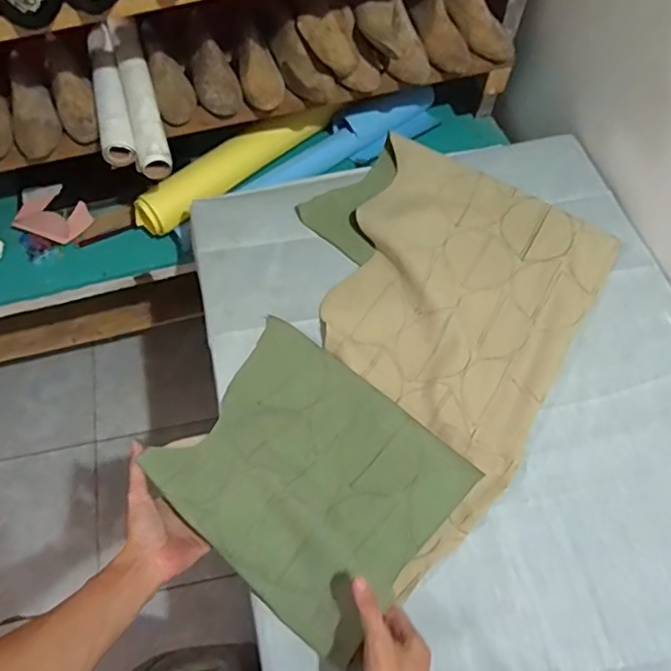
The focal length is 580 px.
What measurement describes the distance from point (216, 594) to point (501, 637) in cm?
94.6

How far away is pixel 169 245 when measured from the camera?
1.081m

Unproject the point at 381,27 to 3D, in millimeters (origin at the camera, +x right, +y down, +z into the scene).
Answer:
(78, -526, 988)

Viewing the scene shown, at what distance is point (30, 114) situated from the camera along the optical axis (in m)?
0.941

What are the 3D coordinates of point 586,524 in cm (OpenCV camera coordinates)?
(30.4, 23.1, 74.2)

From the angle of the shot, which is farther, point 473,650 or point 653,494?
point 653,494

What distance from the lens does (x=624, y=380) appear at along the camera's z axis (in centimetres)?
83.5

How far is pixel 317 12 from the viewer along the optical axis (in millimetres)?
1051

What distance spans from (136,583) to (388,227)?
0.621 meters

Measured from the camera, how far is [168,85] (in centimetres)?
97.9

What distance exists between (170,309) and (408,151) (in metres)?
0.964

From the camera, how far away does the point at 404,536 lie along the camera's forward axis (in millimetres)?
710

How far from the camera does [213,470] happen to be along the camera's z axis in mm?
673

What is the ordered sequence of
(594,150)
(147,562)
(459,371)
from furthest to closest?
(594,150) → (459,371) → (147,562)

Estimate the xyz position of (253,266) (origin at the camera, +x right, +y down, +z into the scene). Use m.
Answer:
(-0.128, -0.107, 0.895)

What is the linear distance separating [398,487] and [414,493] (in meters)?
0.020

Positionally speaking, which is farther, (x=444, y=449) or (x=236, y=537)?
(x=444, y=449)

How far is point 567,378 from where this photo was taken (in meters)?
0.834

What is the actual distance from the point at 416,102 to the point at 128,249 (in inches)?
26.98

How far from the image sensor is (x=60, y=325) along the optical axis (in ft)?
4.802

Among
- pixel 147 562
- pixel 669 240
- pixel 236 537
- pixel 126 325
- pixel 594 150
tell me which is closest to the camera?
pixel 147 562

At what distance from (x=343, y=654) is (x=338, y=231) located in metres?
0.596
